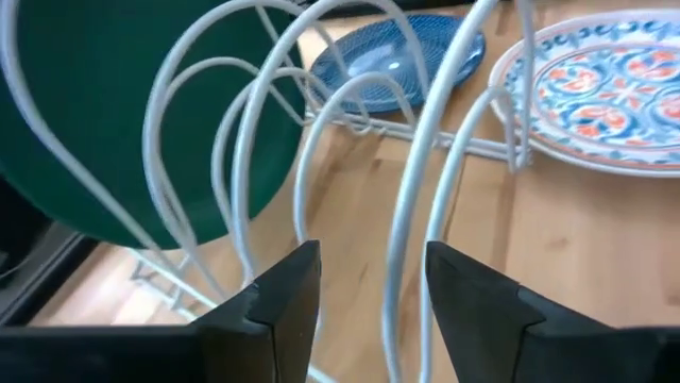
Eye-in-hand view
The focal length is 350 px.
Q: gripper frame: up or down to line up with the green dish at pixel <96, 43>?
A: Up.
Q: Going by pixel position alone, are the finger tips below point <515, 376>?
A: No.
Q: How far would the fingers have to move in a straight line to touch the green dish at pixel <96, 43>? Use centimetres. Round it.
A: About 23 cm.
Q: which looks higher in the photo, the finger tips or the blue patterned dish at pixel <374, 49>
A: The blue patterned dish at pixel <374, 49>.
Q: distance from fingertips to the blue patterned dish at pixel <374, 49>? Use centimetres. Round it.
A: About 42 cm.
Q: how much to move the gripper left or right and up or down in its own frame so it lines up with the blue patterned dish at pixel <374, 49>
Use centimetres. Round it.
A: 3 cm to the right, 8 cm up.
